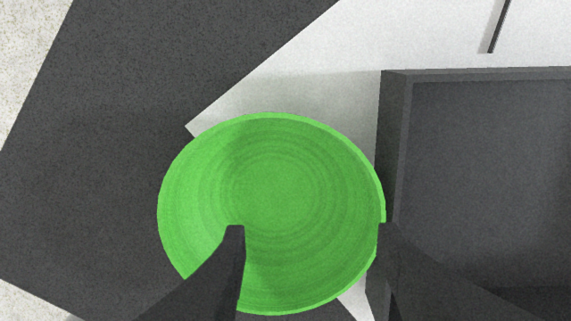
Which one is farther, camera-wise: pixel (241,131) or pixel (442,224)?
Pixel (442,224)
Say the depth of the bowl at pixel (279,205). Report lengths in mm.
Approximately 254 mm
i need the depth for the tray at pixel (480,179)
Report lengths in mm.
Approximately 250 mm
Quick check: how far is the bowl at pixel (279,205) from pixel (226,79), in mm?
Approximately 103 mm
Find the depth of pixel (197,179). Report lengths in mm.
Approximately 230 mm
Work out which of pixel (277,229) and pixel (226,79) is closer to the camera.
Pixel (226,79)
